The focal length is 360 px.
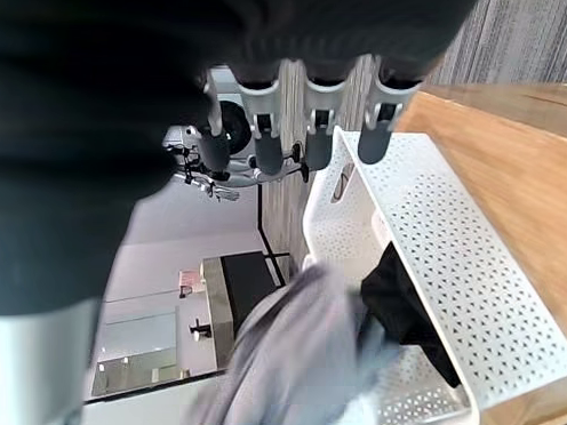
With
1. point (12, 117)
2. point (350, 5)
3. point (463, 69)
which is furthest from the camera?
point (463, 69)

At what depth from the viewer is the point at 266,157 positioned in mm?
185

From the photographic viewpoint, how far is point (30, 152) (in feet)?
0.16

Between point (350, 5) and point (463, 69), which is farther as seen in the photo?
point (463, 69)

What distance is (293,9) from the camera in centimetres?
6.6

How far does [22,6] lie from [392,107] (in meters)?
0.12

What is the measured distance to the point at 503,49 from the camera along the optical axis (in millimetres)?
728

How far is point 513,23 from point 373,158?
73.5 centimetres

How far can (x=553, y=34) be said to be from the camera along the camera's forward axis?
0.64 metres

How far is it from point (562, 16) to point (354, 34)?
30.19 inches

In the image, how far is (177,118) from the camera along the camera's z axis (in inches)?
2.42

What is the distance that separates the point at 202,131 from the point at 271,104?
0.108 feet

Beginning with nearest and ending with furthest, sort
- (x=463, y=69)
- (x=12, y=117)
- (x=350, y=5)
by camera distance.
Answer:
(x=12, y=117) < (x=350, y=5) < (x=463, y=69)

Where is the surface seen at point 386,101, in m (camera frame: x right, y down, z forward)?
(0.037, -0.040, 0.132)

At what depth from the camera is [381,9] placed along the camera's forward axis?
2.72 inches

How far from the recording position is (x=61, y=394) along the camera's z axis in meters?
0.07

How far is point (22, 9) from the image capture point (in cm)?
4.4

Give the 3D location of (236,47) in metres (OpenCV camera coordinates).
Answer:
(-0.009, -0.030, 0.066)

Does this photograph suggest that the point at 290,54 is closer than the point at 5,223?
No

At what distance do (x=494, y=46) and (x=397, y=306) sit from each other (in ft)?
2.18

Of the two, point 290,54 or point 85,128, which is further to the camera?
point 290,54

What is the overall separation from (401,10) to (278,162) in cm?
12.5

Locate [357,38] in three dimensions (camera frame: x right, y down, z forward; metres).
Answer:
(0.015, -0.035, 0.075)
